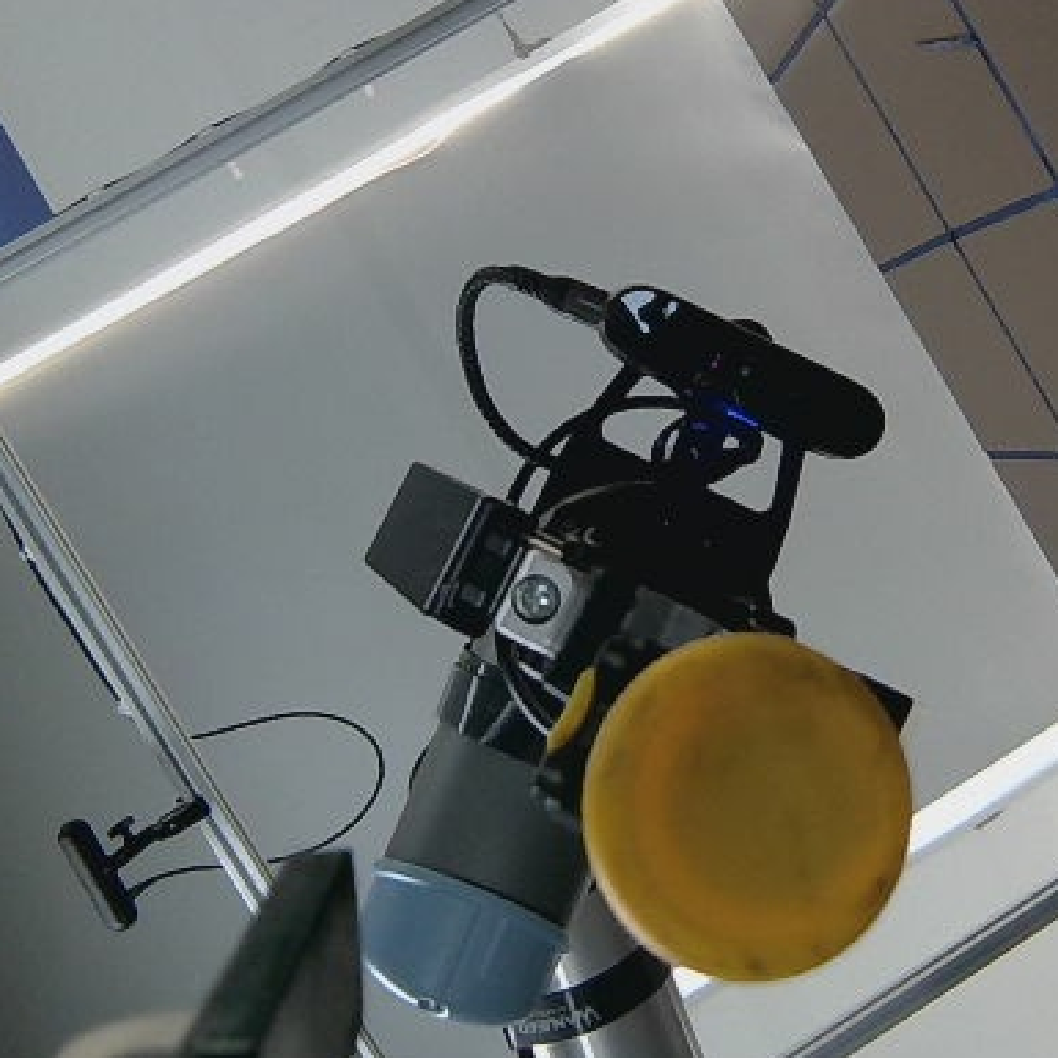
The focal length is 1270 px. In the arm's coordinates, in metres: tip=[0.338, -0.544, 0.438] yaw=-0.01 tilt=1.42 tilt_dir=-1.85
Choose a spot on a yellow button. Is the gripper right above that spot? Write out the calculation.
Yellow button: at (748, 779)
Spot straight below the gripper: right of the image
Error right in the image ≈ -0.011 m
Error up in the image ≈ 0.010 m
Image right, in the arm's axes = (cos(yaw), sin(yaw)) = (cos(-0.01), sin(-0.01)) = (1.000, -0.010)
Image up, in the arm's axes = (-sin(yaw), cos(yaw)) = (0.010, 1.000)
Move = error right × image right + error up × image up = -0.011 × (1.000, -0.010) + 0.010 × (0.010, 1.000) = (-0.011, 0.010) m
Target = tip + move = (0.338, -0.544) + (-0.011, 0.010) = (0.327, -0.534) m
Distance to move = √((-0.011)² + 0.010²) = 0.015 m
Lined up (within 0.02 m)? 0.015 < 0.02, so yes
